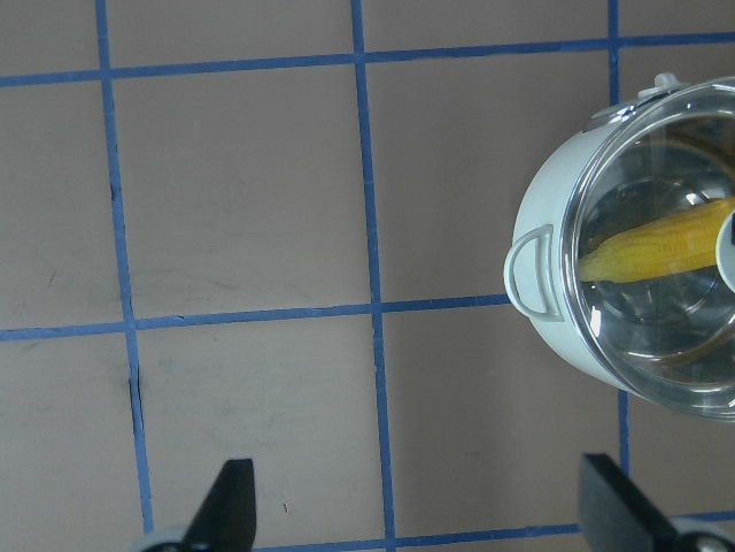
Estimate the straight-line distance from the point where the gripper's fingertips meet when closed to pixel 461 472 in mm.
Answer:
399

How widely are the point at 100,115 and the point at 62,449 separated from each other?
1.065 feet

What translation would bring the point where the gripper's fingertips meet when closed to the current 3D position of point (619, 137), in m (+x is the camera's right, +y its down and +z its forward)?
(0.164, -0.157, 0.218)

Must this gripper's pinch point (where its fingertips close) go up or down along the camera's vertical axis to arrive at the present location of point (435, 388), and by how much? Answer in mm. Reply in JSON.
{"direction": "down", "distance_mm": 52}

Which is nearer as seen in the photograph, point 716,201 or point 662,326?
point 716,201

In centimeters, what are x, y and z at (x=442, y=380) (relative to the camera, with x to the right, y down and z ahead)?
(6.9, 10.3, 52.1)

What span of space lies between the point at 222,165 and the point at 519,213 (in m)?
0.282

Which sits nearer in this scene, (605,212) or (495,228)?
(605,212)

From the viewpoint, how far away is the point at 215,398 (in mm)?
518

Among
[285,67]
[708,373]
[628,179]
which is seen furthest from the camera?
[285,67]

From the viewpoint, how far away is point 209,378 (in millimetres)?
517

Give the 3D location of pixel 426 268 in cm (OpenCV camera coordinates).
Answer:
(5.2, -0.6, 51.4)

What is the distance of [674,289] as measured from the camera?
470mm

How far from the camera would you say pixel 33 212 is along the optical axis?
19.83 inches

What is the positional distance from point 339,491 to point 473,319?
21.6 cm

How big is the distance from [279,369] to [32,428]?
0.248m

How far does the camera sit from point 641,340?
470 millimetres

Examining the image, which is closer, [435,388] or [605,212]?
[605,212]

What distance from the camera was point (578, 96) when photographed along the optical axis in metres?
0.506

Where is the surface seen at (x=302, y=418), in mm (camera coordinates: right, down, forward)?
(-69, 140, 521)

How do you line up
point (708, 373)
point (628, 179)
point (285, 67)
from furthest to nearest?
point (285, 67)
point (628, 179)
point (708, 373)

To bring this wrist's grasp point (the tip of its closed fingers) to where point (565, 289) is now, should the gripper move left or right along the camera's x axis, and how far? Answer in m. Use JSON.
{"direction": "right", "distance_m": 0.127}

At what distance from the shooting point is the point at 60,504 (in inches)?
20.57

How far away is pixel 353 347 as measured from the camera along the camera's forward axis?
0.518m

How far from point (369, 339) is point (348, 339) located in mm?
20

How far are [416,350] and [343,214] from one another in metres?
0.149

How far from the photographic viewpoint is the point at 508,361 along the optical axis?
521mm
